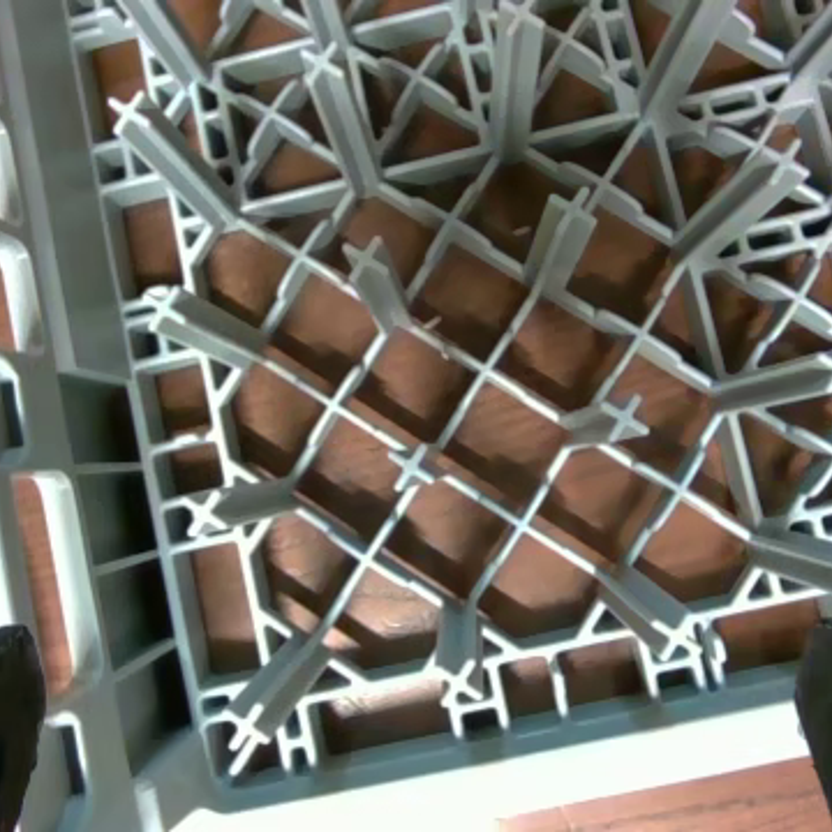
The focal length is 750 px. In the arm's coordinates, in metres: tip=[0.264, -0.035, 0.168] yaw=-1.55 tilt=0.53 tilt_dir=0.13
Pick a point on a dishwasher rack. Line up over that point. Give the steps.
Dishwasher rack: pixel (33, 396)
Going straight down, the gripper lands at: (452, 557)
Gap right in the image ≈ -0.117 m
Gap up in the image ≈ 0.050 m
Image right, in the arm's axes = (cos(yaw), sin(yaw)) = (cos(-1.55), sin(-1.55)) = (0.021, -1.000)
Image up, in the arm's axes = (-sin(yaw), cos(yaw)) = (1.000, 0.021)
Move = gap right × image right + gap up × image up = -0.117 × (0.021, -1.000) + 0.050 × (1.000, 0.021) = (0.048, 0.118) m
Goal = tip + move = (0.264, -0.035) + (0.048, 0.118) = (0.312, 0.083) m
Length of the move = √(0.048² + 0.118²) = 0.127 m
Lined up to begin with (within 0.02 m)? 0.127 ≥ 0.02, so no
